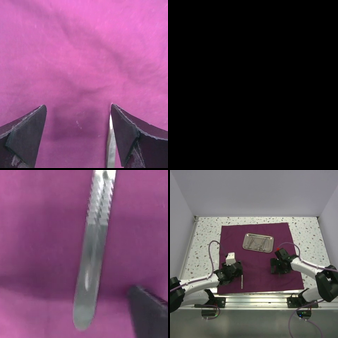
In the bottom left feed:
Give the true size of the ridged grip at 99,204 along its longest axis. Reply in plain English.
Physically, the ridged grip at 99,204 is about 2.4 centimeters in length.
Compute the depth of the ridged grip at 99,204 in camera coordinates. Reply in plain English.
The photo places the ridged grip at 99,204 at a depth of 12.6 centimeters.
